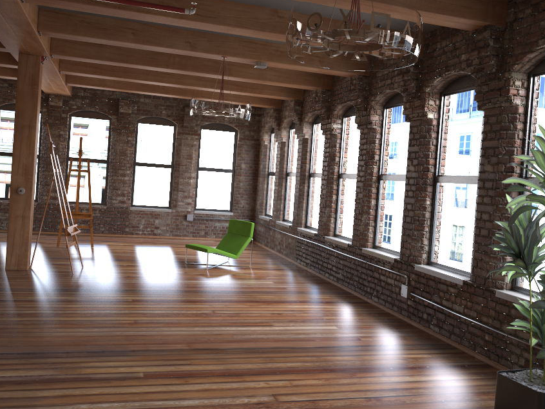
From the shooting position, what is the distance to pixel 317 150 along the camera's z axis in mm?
10574

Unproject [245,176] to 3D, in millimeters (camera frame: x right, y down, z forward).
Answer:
(-656, -701, 14084)

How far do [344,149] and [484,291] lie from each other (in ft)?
14.4

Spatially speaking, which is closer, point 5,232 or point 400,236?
point 400,236

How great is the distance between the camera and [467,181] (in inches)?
235

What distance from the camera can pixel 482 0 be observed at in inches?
201

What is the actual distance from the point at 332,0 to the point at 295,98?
782cm

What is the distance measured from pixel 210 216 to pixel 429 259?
802 centimetres

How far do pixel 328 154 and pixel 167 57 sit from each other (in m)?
3.00

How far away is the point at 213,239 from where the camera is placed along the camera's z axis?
13.9 m

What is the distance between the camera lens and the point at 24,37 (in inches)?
280

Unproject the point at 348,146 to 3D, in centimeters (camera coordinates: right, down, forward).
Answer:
(123, -94, 920)

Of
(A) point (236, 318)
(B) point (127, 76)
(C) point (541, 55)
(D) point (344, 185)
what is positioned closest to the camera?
(C) point (541, 55)

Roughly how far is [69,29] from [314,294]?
15.2 feet

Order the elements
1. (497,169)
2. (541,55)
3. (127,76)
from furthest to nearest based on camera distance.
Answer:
(127,76) > (497,169) > (541,55)

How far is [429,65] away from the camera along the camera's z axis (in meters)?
6.47

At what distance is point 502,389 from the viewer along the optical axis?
3.94 meters

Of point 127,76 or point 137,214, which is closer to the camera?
point 127,76

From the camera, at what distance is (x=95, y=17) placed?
700cm

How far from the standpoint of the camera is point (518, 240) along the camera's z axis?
383 centimetres

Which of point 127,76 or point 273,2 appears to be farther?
point 127,76

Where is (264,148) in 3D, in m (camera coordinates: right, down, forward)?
(-0.19, -1.35, 13.71)

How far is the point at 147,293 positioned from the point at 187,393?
11.2ft
